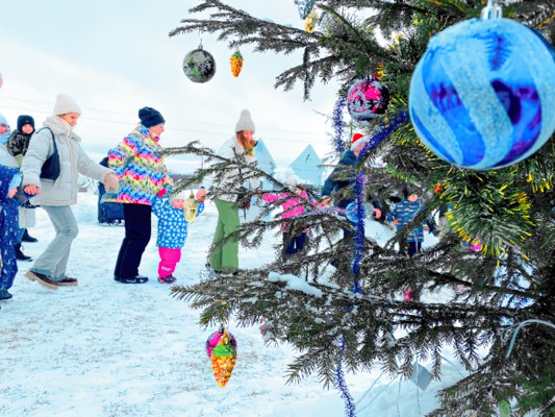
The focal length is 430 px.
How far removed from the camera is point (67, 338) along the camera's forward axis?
348cm

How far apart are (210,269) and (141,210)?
1115 mm

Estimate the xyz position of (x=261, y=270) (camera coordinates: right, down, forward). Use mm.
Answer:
(-63, 247, 1725)

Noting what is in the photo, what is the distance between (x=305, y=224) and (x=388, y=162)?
56cm

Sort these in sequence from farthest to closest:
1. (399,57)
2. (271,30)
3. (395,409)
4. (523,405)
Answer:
(395,409) > (271,30) > (399,57) > (523,405)

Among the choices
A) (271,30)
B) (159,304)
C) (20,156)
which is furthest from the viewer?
(20,156)

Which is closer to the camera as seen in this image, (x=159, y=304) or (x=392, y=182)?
(x=392, y=182)

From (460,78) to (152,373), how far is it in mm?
2795

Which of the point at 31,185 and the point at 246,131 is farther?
the point at 246,131

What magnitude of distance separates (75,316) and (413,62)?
3815 millimetres

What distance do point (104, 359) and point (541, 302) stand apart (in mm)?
2796

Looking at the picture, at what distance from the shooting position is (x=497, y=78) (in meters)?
0.69

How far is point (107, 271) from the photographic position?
6088 mm

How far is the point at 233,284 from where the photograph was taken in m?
1.42

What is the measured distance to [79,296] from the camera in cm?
470

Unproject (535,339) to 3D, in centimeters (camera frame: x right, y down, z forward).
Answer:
(87, 44, 147)

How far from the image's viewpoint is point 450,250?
6.78 ft

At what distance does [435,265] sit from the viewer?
6.91 feet

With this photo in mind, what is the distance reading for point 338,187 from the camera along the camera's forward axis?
432 cm

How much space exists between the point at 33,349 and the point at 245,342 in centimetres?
161

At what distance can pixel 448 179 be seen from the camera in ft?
4.06

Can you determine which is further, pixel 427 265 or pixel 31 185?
pixel 31 185

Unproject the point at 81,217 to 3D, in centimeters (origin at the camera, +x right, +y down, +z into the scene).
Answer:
(-529, 24, 1160)
